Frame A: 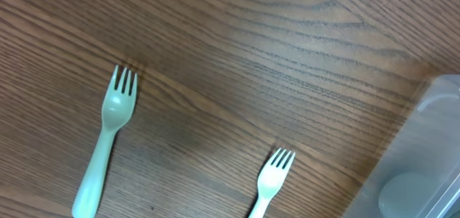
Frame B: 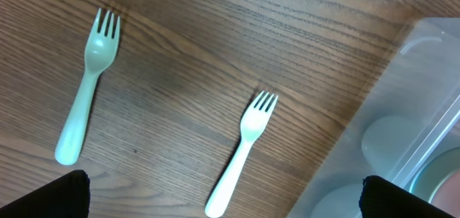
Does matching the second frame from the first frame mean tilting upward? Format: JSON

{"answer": "no"}

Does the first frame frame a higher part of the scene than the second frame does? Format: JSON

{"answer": "yes"}

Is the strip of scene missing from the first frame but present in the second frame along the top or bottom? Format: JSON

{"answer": "bottom"}

